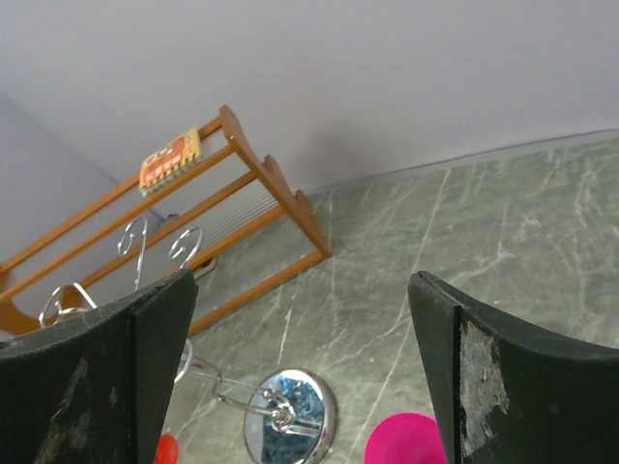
Tell me the distance between the spot at (511, 34) and the spot at (5, 217).
[1] 19.2 in
[2] 74.0 in
[3] 145.2 in
[4] 37.7 in
Answer: 4
Tell me the distance between the spot at (108, 357) and the spot at (587, 155).
[1] 7.1 in
[2] 3.6 in
[3] 27.5 in
[4] 13.9 in
Answer: 3
Tell me the distance between the spot at (66, 351) and the spot at (439, 75).
[1] 49.1 in
[2] 12.1 in
[3] 24.4 in
Answer: 3
The spot at (66, 351) is how far from the camera?
[1] 5.8 in
[2] 11.9 in
[3] 1.4 in
[4] 2.9 in
Answer: 4
please estimate depth for the spot at (108, 357)
[1] 1.0 in
[2] 3.4 in
[3] 1.5 in
[4] 2.3 in
Answer: 2
